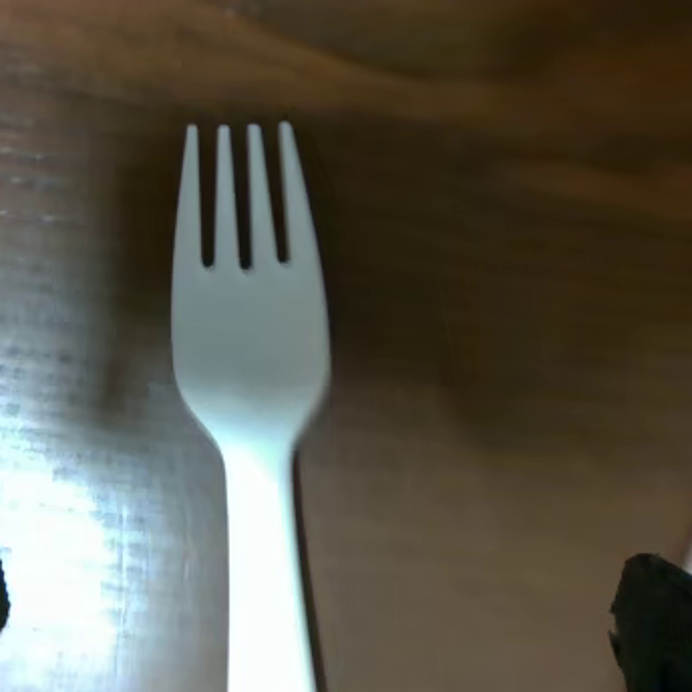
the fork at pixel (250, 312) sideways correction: 0.9 centimetres left
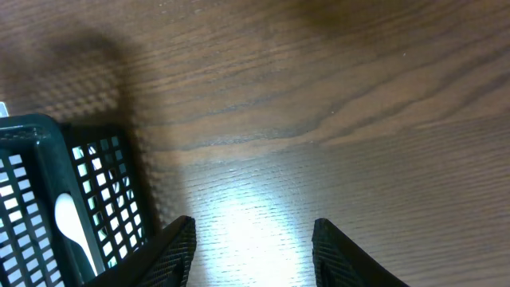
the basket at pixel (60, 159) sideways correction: 12.0 centimetres left
